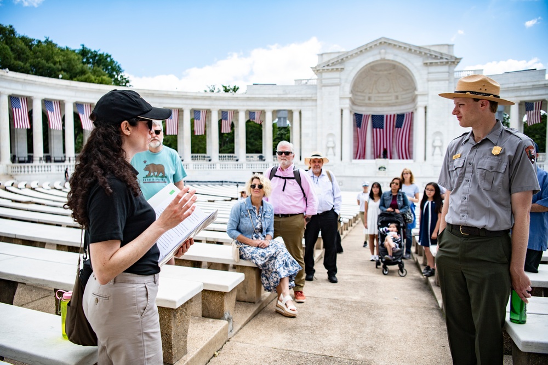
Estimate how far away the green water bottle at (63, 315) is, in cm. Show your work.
Opposite edges: (67, 291), (63, 337)
Real size: about 31.6 cm
Size in pixels = sqrt((67 - 63)^2 + (337 - 291)^2) = 46 px
Focal length: about 390 px
Distance = focal length * real size / size in pixels = 390 * 31.6 / 46 = 267.9 cm
